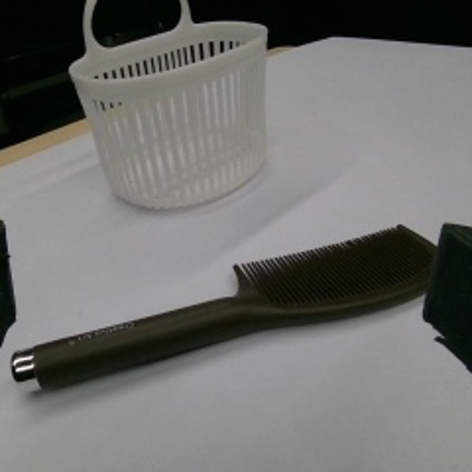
The breadth of the handle at <91, 354> is about 1.9cm.
From where the picture was taken, the comb at <347, 280> is about 21.3cm away.
The basket is at a depth of 23.7cm.
Measured along its longest side, the handle at <91, 354> is about 10.9cm.
The handle at <91, 354> has a depth from the camera of 18.2cm.
